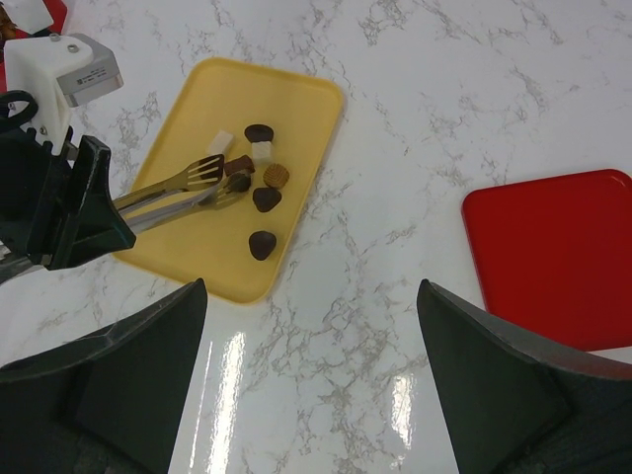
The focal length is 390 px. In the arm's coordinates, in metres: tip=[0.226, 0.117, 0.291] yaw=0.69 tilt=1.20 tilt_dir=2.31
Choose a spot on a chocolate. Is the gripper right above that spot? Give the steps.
Chocolate: pixel (262, 242)
Spot straight below the gripper: (348, 341)
Gap right in the image ≈ -0.091 m
Gap up in the image ≈ 0.107 m
Image right, in the arm's axes = (cos(yaw), sin(yaw)) = (cos(0.69), sin(0.69)) = (0.771, 0.637)
Image up, in the arm's axes = (-sin(yaw), cos(yaw)) = (-0.637, 0.771)
Move = gap right × image right + gap up × image up = -0.091 × (0.771, 0.637) + 0.107 × (-0.637, 0.771) = (-0.138, 0.025) m
Target = tip + move = (0.226, 0.117) + (-0.138, 0.025) = (0.088, 0.142) m
Length of the move = √((-0.138)² + 0.025²) = 0.140 m
Lined up (within 0.02 m)? 0.140 ≥ 0.02, so no
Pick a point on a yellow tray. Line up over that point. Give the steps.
Yellow tray: pixel (227, 94)
Spot straight below the gripper: (348, 341)
Gap right in the image ≈ -0.151 m
Gap up in the image ≈ 0.327 m
Image right, in the arm's axes = (cos(yaw), sin(yaw)) = (cos(0.69), sin(0.69)) = (0.771, 0.637)
Image up, in the arm's axes = (-sin(yaw), cos(yaw)) = (-0.637, 0.771)
Move = gap right × image right + gap up × image up = -0.151 × (0.771, 0.637) + 0.327 × (-0.637, 0.771) = (-0.325, 0.156) m
Target = tip + move = (0.226, 0.117) + (-0.325, 0.156) = (-0.099, 0.273) m
Length of the move = √((-0.325)² + 0.156²) = 0.361 m
Already lined up (within 0.02 m)? 0.361 ≥ 0.02, so no
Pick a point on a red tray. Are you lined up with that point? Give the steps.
Red tray: pixel (551, 239)
Spot straight below the gripper: (348, 341)
Gap right in the image ≈ 0.222 m
Gap up in the image ≈ 0.101 m
Image right, in the arm's axes = (cos(yaw), sin(yaw)) = (cos(0.69), sin(0.69)) = (0.771, 0.637)
Image up, in the arm's axes = (-sin(yaw), cos(yaw)) = (-0.637, 0.771)
Move = gap right × image right + gap up × image up = 0.222 × (0.771, 0.637) + 0.101 × (-0.637, 0.771) = (0.107, 0.219) m
Target = tip + move = (0.226, 0.117) + (0.107, 0.219) = (0.333, 0.336) m
Length of the move = √(0.107² + 0.219²) = 0.244 m
Lined up (within 0.02 m)? 0.244 ≥ 0.02, so no
